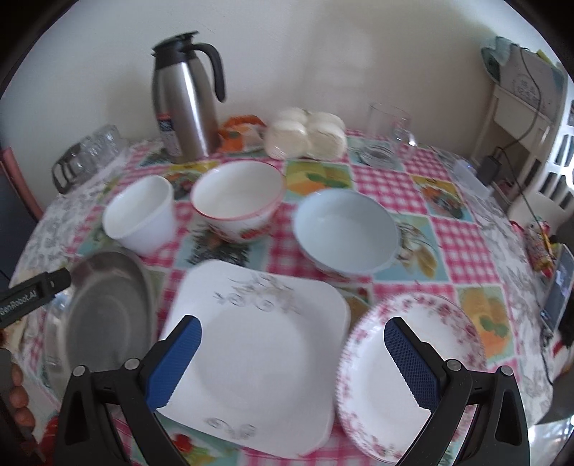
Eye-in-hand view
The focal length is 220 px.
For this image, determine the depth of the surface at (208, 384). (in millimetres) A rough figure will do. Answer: 171 millimetres
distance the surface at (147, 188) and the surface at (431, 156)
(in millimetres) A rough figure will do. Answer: 610 millimetres
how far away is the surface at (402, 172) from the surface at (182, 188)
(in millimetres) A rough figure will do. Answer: 419 millimetres
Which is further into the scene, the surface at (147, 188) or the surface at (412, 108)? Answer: The surface at (412, 108)
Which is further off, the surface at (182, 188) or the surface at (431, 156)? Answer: The surface at (431, 156)
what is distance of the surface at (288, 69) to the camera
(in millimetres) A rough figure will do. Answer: 393 millimetres
